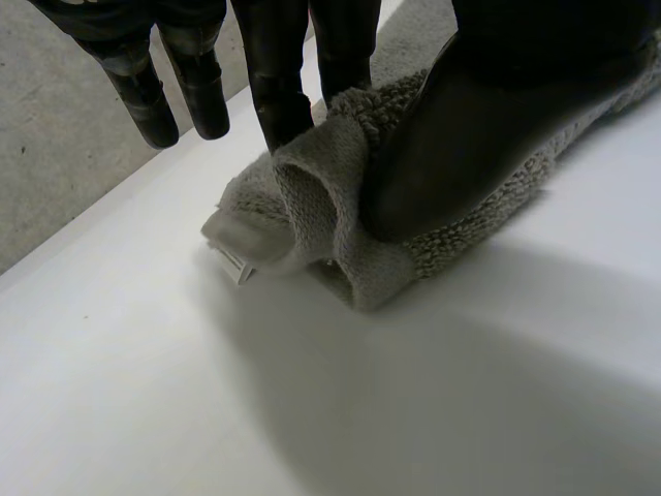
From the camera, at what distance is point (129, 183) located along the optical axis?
1.777 feet

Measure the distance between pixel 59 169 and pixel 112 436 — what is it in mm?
438

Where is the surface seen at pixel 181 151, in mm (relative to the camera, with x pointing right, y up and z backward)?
(-199, 133, -535)

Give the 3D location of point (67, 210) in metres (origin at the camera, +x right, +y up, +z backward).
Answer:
(-0.359, 0.056, -0.547)

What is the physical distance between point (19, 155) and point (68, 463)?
442 mm

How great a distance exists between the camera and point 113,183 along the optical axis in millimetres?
570

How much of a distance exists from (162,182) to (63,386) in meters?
0.268

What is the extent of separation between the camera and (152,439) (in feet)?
0.726

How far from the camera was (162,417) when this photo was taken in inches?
9.01

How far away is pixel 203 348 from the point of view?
253mm

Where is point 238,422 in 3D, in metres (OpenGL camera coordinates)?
(-0.048, -0.089, -0.209)

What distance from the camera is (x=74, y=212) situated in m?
0.552

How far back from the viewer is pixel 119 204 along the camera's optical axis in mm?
489

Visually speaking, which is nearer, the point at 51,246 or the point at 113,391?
the point at 113,391

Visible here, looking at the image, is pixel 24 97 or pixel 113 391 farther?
pixel 24 97

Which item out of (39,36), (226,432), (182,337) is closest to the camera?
(226,432)

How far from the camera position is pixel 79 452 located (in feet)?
0.755

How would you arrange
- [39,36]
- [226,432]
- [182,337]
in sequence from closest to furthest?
[226,432] → [182,337] → [39,36]

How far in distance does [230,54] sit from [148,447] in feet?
1.908

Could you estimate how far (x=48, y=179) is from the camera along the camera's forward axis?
528mm

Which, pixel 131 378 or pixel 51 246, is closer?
pixel 131 378

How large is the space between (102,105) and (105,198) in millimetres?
127

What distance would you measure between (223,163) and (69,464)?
29.8 cm
